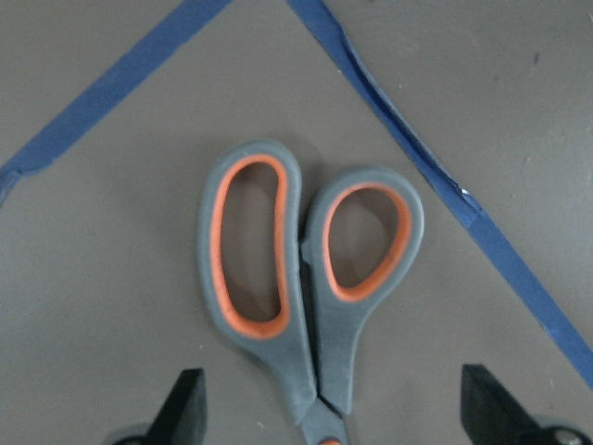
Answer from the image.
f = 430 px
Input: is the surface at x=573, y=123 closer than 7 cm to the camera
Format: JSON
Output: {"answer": false}
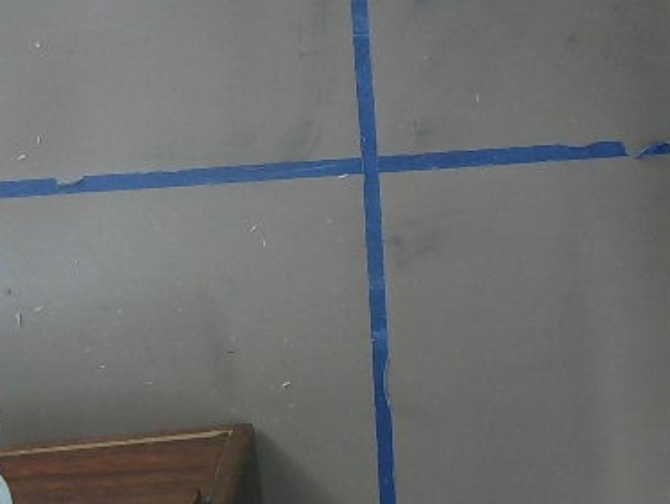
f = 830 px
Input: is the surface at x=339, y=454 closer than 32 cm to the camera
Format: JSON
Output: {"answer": false}
